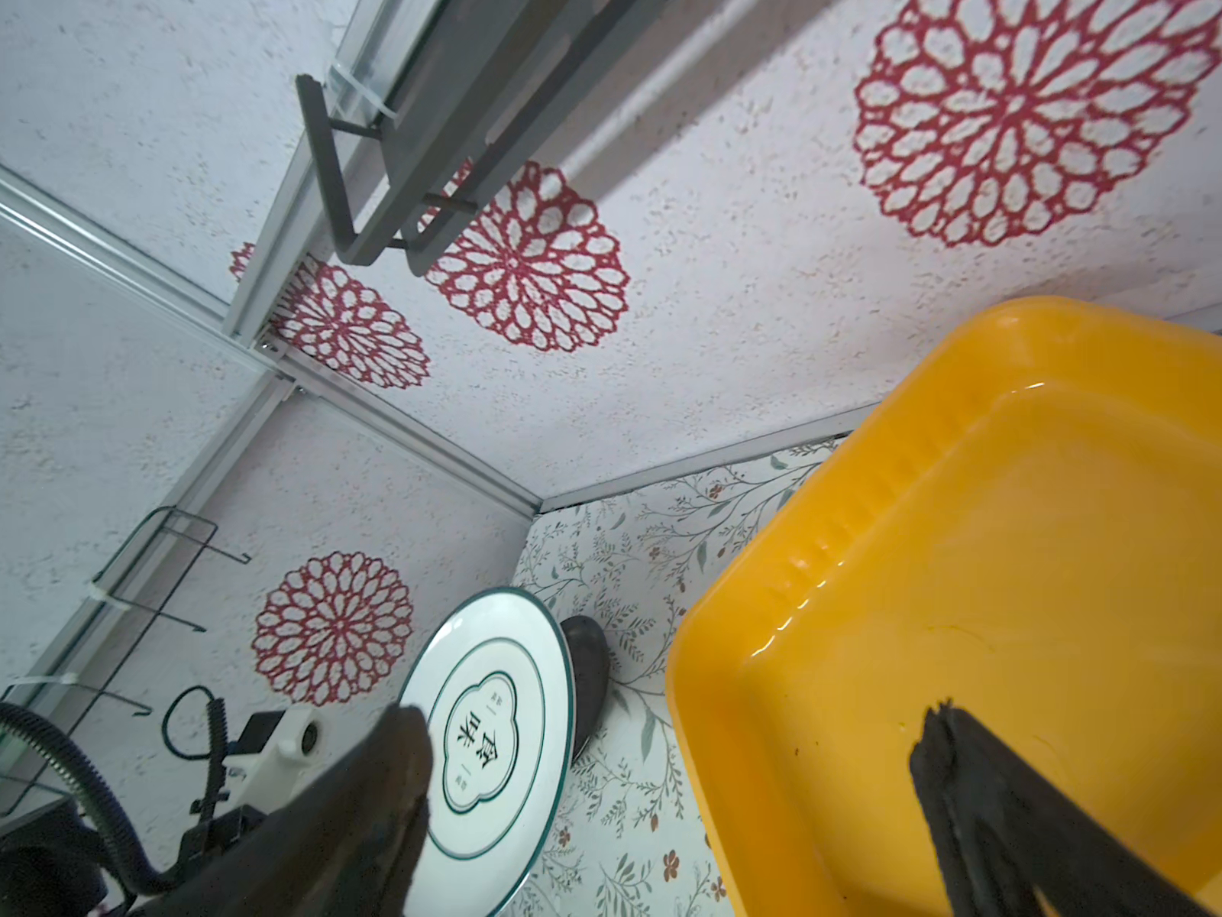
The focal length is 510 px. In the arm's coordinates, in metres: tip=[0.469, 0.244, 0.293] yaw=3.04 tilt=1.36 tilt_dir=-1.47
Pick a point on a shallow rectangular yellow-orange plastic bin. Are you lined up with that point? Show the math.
Shallow rectangular yellow-orange plastic bin: pixel (1104, 539)
Going straight down, the gripper lands at: (1072, 902)
Gap right in the image: about 0.091 m
Gap up in the image: about 0.140 m
Image right, in the arm's axes = (cos(yaw), sin(yaw)) = (cos(3.04), sin(3.04)) = (-0.995, 0.101)
Image up, in the arm's axes = (-sin(yaw), cos(yaw)) = (-0.101, -0.995)
Move = gap right * image right + gap up * image up = 0.091 * (-0.995, 0.101) + 0.140 * (-0.101, -0.995) = (-0.105, -0.130) m
Goal = tip + move = (0.469, 0.244) + (-0.105, -0.130) = (0.364, 0.114) m
Length of the move = sqrt((-0.105)^2 + (-0.130)^2) = 0.167 m
Lined up (within 0.02 m)? 0.167 >= 0.02, so no
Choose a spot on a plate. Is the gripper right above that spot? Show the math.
Plate: pixel (488, 682)
Going straight down, the gripper lands at: (1072, 902)
Gap right in the image: about -0.259 m
Gap up in the image: about 0.116 m
Image right, in the arm's axes = (cos(yaw), sin(yaw)) = (cos(3.04), sin(3.04)) = (-0.995, 0.101)
Image up, in the arm's axes = (-sin(yaw), cos(yaw)) = (-0.101, -0.995)
Move = gap right * image right + gap up * image up = -0.259 * (-0.995, 0.101) + 0.116 * (-0.101, -0.995) = (0.246, -0.142) m
Goal = tip + move = (0.469, 0.244) + (0.246, -0.142) = (0.715, 0.102) m
Length of the move = sqrt(0.246^2 + (-0.142)^2) = 0.284 m
Lined up (within 0.02 m)? 0.284 >= 0.02, so no
